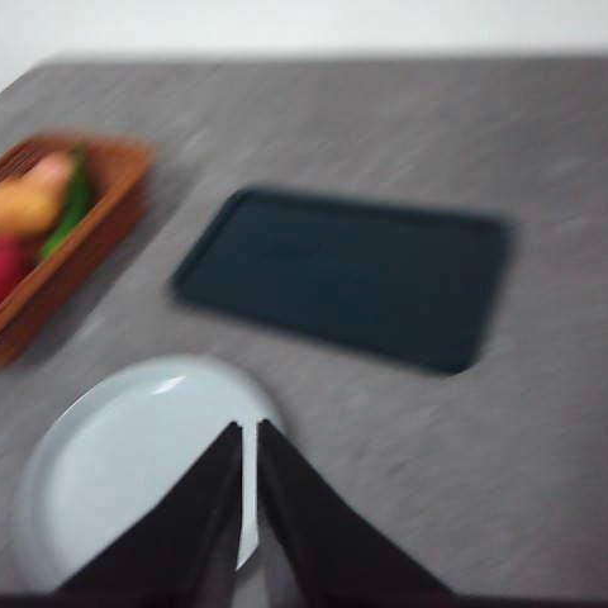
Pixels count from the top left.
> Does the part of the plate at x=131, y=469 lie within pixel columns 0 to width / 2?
yes
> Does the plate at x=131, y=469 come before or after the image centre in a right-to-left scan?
after
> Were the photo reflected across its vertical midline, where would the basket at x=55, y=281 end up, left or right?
right
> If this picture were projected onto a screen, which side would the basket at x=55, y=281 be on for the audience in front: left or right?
left
